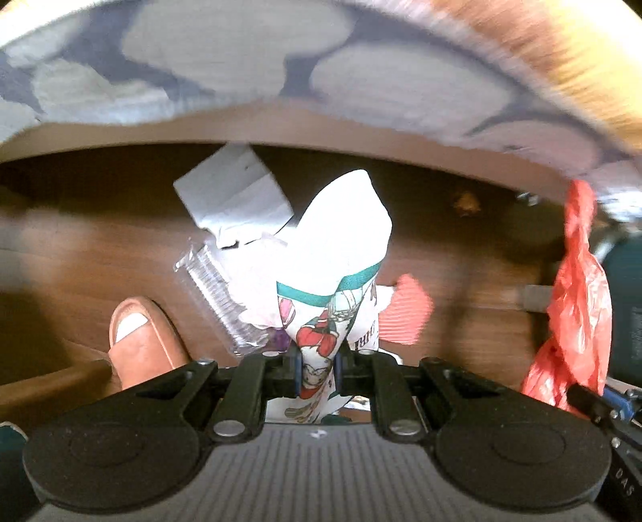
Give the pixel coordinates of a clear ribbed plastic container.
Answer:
(217, 296)

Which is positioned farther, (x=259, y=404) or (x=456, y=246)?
(x=456, y=246)

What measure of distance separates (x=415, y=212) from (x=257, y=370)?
0.39 metres

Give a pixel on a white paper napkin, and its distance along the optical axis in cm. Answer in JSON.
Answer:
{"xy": [341, 257], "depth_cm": 11.1}

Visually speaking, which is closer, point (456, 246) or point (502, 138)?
point (502, 138)

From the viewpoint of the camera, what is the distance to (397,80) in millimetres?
115

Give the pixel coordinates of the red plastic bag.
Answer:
(578,296)

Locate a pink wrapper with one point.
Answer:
[261, 292]

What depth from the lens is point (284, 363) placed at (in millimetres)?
98

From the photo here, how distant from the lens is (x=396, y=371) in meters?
0.09

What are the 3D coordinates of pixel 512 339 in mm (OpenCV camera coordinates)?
(348, 129, 445)

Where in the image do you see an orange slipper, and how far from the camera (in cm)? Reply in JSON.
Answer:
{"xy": [140, 341], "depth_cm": 34.4}

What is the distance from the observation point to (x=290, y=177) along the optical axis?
40.3cm

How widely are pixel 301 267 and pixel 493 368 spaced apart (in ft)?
1.61

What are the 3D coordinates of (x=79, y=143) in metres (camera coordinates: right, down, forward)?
(-0.219, -0.114, 0.193)

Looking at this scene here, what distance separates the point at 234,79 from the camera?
0.12 metres

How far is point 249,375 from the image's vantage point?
0.268 feet

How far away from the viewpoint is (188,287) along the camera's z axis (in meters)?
0.40

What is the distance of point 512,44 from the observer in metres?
0.07

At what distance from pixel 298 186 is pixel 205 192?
0.432 feet

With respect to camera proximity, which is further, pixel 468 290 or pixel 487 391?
pixel 468 290

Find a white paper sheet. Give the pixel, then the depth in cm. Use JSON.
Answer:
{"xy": [233, 196], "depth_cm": 39.4}

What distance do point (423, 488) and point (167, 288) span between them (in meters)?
0.43
